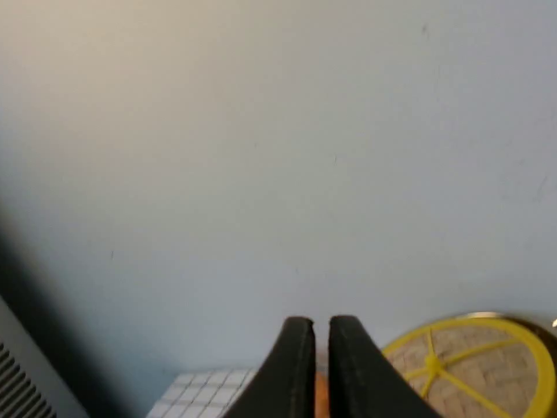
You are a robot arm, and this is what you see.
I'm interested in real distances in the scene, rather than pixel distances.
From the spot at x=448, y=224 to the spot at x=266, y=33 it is 0.318 metres.
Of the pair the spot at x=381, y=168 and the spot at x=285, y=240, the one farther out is the spot at x=285, y=240.
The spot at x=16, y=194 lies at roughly 1.072 metres from the camera.
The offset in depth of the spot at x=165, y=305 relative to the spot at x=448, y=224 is 0.374 metres.
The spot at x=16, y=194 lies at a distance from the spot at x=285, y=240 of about 0.607 metres.
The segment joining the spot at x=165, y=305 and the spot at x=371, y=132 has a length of 0.577 metres.
